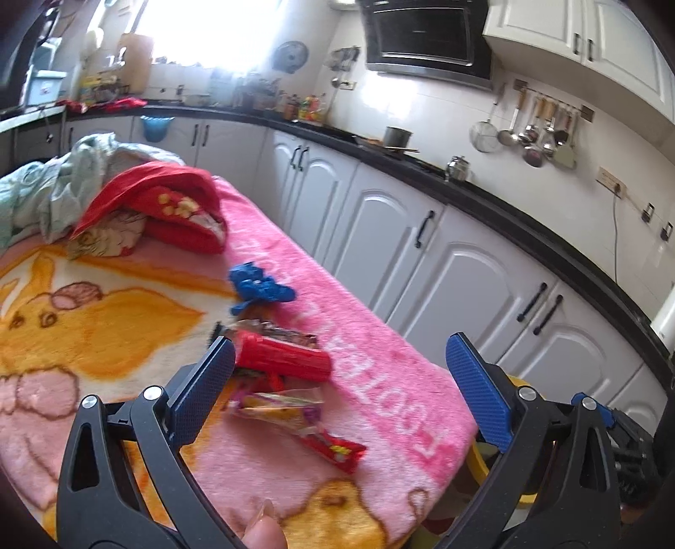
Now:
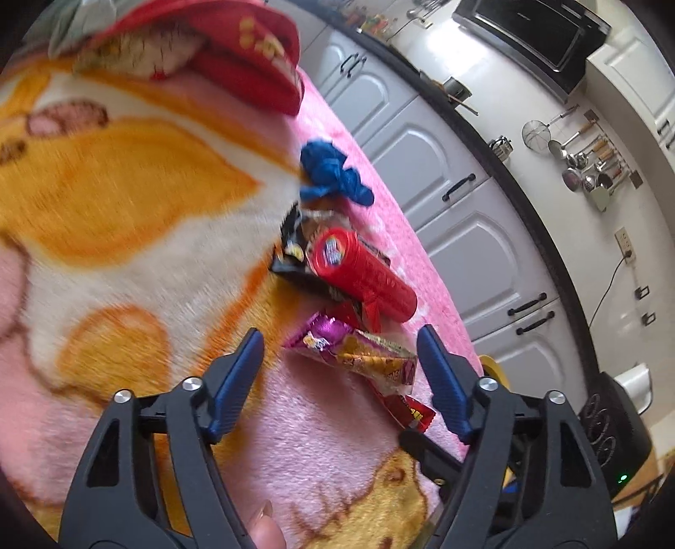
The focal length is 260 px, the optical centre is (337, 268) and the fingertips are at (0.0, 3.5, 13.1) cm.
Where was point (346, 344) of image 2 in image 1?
[246, 402]
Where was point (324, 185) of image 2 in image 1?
[248, 299]
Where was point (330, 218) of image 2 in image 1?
[243, 325]
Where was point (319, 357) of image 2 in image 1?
[236, 412]
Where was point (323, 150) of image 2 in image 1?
[240, 274]
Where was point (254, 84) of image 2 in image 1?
[187, 238]
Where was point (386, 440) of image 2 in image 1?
[319, 472]
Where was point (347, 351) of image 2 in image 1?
[248, 406]
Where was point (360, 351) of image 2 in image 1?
[258, 405]
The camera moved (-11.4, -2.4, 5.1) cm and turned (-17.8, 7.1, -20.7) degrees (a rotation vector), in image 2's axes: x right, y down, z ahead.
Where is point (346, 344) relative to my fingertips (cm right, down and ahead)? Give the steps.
Same point in image 1: (246, 402)
Lens distortion: too large to triangulate
Depth ≈ 12.5 cm
Right of the camera ≈ 0.5 cm
Down from the camera ≈ 3.8 cm
Offset = (right, down, depth) - fingertips = (0.5, 3.8, 12.5) - (0.0, 3.5, 13.1) = (0.5, 0.3, -0.6) cm
Would the fingertips close on that exact spot? yes
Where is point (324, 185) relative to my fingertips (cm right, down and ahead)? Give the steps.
Same point in image 1: (248, 299)
Lens distortion: small
With the camera's turn undone = (248, 299) rotated by (17.8, -7.1, 20.7) degrees = (217, 176)
Disparity in x = 217 - 324 = -107 px
Pixels from centre = 217 - 337 = -120 px
Depth = (focal length × move right - pixels from centre × move ahead) / disparity = (260 × (-11.4) - (-120) × 5.1) / (-107) = (-2964 - (-612)) / (-107) = -2352 / (-107) = 22.0 cm
Right of the camera ≈ -1.1 cm
Down from the camera ≈ -7.3 cm
Offset = (right, down, depth) - fingertips = (-1.1, -7.3, 22.0) - (0.0, 3.5, 13.1) = (-1.1, -10.8, 8.9) cm
Would the fingertips close on that exact spot? no
